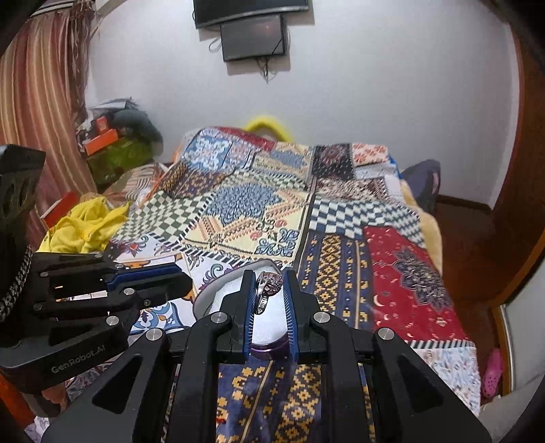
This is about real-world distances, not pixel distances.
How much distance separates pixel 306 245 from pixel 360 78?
125.2 centimetres

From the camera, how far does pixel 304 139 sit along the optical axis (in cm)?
131.8

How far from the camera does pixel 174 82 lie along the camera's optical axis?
3.930ft

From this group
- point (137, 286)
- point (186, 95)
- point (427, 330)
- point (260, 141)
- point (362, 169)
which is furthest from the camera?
point (186, 95)

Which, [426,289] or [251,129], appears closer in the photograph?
[426,289]

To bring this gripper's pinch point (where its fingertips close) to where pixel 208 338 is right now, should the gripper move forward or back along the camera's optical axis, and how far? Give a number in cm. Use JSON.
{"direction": "back", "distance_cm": 6.3}

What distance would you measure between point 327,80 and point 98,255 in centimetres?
137.5

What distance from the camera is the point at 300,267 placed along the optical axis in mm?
249

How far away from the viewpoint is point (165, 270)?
13.7cm

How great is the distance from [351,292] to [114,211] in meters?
0.696

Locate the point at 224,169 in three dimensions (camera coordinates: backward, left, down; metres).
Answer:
(-0.581, 0.117, -0.159)

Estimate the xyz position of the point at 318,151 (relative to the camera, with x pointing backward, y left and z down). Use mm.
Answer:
(-710, -190, -265)

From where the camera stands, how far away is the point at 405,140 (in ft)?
3.624

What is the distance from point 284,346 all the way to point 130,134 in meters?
1.766

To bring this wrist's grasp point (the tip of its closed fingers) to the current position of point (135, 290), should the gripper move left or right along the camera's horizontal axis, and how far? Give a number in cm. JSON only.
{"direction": "left", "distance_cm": 7.8}

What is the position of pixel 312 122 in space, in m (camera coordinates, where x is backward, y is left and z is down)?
(-1.228, -0.305, -0.668)

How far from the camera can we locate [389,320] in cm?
16.9

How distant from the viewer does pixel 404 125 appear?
1040 millimetres

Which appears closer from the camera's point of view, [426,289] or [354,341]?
[354,341]

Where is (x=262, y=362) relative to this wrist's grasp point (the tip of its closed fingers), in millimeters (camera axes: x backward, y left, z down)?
(-33, 4, 88)

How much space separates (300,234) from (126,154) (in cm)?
162.2

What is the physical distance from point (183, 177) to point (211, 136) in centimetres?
18.9

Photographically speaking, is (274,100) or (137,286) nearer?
(137,286)

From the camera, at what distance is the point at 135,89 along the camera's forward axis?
125.0cm

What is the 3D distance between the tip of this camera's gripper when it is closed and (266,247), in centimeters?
15.7

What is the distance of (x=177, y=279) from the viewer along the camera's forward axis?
0.428ft

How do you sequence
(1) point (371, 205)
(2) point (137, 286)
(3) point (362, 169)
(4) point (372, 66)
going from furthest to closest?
(4) point (372, 66) → (3) point (362, 169) → (1) point (371, 205) → (2) point (137, 286)
